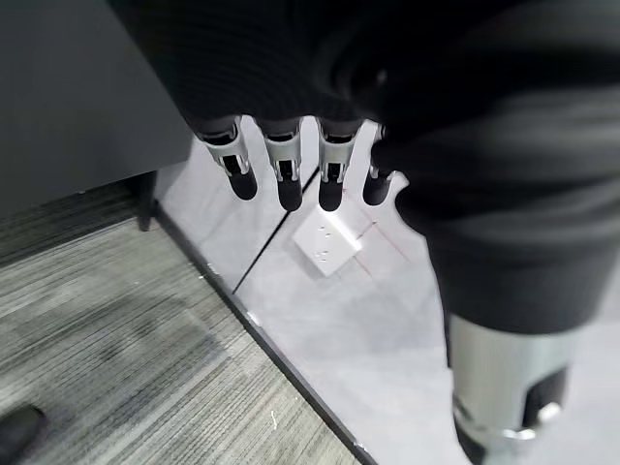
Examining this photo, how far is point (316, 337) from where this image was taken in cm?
54.8

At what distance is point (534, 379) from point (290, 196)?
0.136m

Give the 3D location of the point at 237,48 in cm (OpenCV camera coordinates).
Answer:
(-1.5, -4.0, 5.9)

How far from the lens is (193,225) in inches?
24.74

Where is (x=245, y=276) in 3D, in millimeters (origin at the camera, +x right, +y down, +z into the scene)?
(-140, 52, 600)

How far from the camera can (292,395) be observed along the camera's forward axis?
2.155ft

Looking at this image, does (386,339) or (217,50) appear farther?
(386,339)

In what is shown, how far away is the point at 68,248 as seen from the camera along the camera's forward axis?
0.586 meters

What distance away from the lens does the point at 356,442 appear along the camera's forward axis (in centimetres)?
62.5

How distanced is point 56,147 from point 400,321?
45.2 centimetres

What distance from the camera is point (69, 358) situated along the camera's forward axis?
0.506 m

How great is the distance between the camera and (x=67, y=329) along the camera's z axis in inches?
20.64

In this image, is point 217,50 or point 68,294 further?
point 68,294

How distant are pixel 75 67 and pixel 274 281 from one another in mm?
383

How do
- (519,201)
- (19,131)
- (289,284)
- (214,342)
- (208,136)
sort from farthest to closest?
(214,342)
(289,284)
(19,131)
(208,136)
(519,201)

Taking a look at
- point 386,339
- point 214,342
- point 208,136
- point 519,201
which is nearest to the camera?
point 519,201

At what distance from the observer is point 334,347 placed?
529 millimetres

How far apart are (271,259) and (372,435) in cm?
39.1

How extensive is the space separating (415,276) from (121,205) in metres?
0.651

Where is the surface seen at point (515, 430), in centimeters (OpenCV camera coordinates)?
(5.1, 4.6, 7.6)

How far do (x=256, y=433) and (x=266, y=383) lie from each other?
0.304 feet

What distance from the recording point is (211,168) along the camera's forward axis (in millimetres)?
508

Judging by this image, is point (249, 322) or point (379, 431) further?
point (249, 322)
